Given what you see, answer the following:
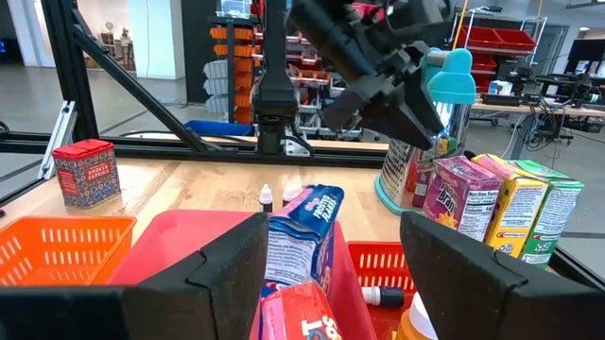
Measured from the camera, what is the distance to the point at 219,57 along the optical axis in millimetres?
2478

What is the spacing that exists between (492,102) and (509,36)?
1.995 metres

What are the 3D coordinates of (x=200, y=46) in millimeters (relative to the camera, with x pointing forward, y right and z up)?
(3578, -1234, 1480)

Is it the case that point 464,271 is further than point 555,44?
No

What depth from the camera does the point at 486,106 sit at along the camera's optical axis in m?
2.146

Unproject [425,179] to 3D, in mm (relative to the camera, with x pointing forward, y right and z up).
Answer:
(459, 182, -12)

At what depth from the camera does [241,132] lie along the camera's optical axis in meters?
2.254

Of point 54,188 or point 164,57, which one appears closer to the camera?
point 54,188

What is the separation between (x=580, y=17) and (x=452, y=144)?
5195mm

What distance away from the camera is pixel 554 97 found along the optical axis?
2.472m

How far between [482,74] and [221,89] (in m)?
2.989

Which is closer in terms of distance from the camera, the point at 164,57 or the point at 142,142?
the point at 142,142

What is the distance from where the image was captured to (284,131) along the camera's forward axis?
0.625 meters

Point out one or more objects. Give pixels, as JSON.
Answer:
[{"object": "blue bag", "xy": [307, 227]}, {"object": "red pack", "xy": [302, 316]}]

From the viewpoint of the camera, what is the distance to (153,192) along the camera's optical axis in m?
0.486

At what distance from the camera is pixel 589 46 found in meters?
3.482

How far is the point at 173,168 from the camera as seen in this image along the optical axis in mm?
570

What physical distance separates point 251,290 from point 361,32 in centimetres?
28.2
